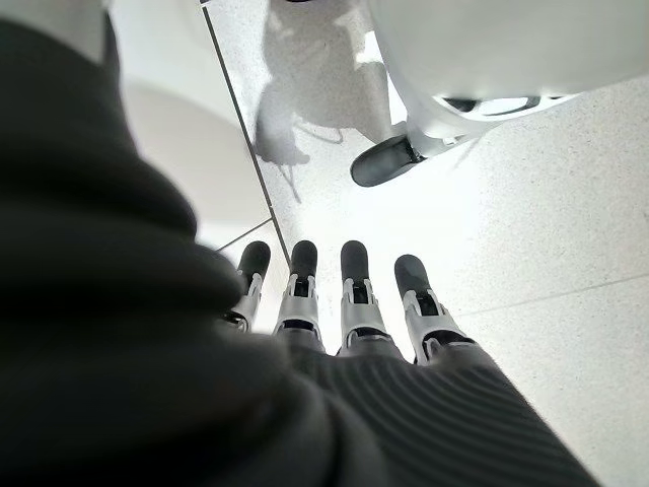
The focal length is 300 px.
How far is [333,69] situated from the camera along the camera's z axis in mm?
531

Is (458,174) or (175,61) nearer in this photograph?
(175,61)

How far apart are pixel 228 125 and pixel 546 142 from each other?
533 millimetres

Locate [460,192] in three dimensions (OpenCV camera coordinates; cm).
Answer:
(29.6, -9.9, 55.0)

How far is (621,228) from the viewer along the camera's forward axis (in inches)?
20.41

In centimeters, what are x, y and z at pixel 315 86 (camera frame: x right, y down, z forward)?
(3.0, -28.7, 54.2)

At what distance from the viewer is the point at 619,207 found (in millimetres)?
512

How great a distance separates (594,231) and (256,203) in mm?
597

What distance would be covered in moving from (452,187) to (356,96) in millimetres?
239

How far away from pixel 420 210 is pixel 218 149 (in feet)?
1.242

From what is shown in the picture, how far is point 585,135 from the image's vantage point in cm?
49.9

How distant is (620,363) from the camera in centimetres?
56.6

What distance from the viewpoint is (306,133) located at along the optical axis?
0.563 metres

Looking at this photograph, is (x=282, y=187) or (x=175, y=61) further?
(x=282, y=187)

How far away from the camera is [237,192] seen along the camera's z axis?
438 millimetres

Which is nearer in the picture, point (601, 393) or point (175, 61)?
point (175, 61)

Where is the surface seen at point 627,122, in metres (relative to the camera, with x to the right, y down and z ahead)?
(0.545, -0.206, 0.482)

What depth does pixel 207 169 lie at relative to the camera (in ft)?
1.261

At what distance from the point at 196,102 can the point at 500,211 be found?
1.764 ft

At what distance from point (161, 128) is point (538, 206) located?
61.5 centimetres

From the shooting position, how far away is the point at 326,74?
534 mm
